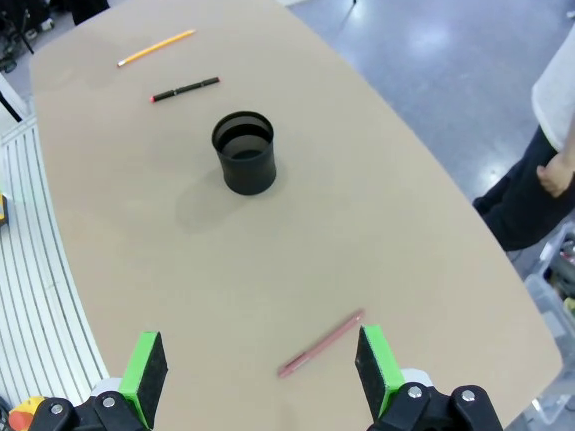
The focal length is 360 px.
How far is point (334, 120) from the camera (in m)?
0.58
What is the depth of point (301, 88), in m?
0.61
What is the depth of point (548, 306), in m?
1.19
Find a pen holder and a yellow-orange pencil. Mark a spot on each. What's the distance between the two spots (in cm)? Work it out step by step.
Pen holder: pixel (242, 136), depth ≈ 53.0 cm
Yellow-orange pencil: pixel (187, 33), depth ≈ 69.5 cm
Gap across the image ≈ 31.9 cm
Depth gap = 69.5 - 53.0 = 16.5 cm
Total distance = sqrt(gap across the image^2 + depth gap^2) = sqrt(31.9^2 + 16.5^2) = 35.9 cm
